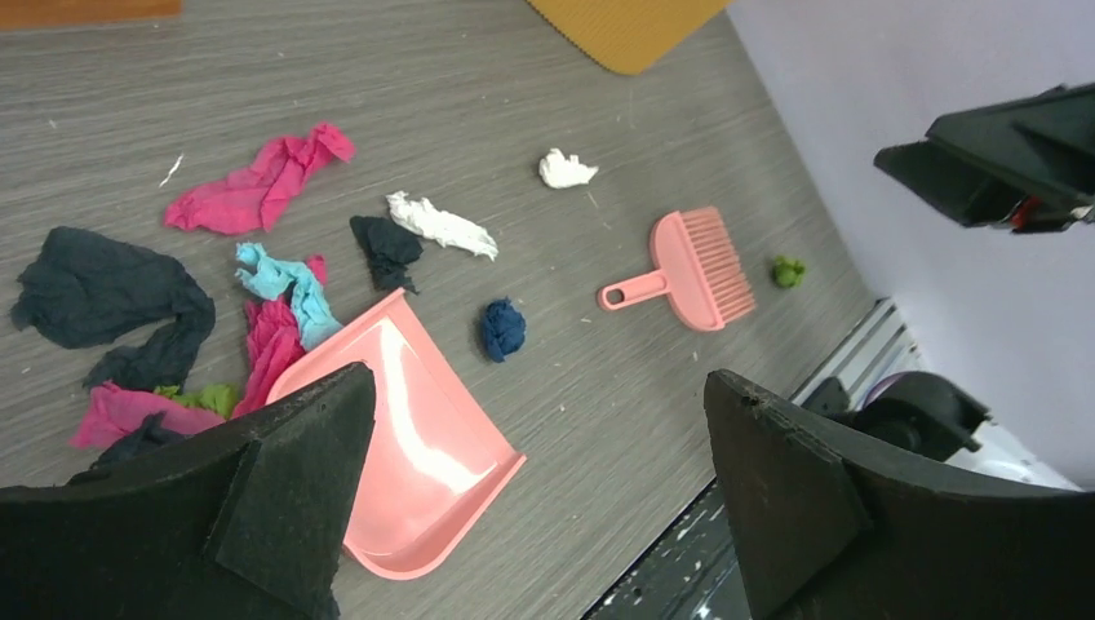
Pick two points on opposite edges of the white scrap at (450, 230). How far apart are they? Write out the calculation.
Real span: about 8.4 cm
Opposite edges: (388, 199), (496, 253)
Span in the image = sqrt((496 - 388)^2 + (253 - 199)^2) = 121 px
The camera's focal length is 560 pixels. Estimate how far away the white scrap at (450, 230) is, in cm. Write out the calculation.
Distance = focal length * real span / span in the image = 560 * 8.4 / 121 = 38.9 cm
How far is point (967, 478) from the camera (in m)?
0.074
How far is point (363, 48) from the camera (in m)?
0.408
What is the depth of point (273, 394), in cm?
28.2
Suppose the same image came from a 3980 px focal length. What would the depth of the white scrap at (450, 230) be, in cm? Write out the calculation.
Distance = focal length * real span / span in the image = 3980 * 8.4 / 121 = 276.3 cm
